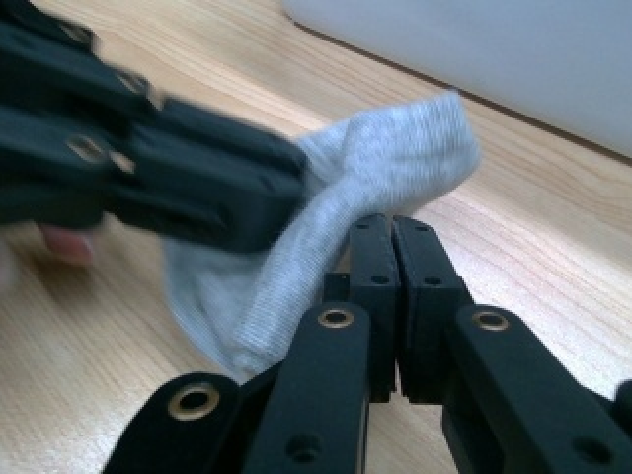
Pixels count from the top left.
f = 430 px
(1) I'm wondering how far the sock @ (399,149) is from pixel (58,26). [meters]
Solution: roughly 0.098 m
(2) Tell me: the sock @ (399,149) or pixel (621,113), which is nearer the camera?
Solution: the sock @ (399,149)
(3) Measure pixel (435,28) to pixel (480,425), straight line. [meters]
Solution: roughly 0.150 m
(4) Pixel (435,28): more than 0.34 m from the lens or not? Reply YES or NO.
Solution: NO
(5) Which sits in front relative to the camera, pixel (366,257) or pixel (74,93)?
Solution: pixel (366,257)
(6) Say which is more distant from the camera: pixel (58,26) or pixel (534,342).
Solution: pixel (58,26)
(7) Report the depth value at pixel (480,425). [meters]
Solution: roughly 0.065 m
